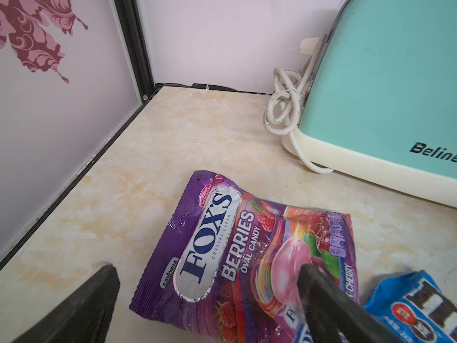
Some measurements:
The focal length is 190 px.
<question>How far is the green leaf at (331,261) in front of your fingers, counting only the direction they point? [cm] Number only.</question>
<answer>4.1</answer>
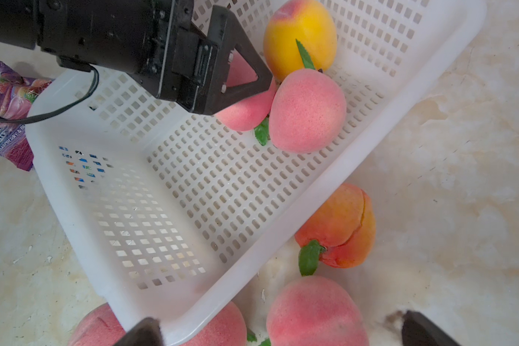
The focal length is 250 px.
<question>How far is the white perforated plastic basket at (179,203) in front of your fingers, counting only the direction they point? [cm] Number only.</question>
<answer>19.2</answer>
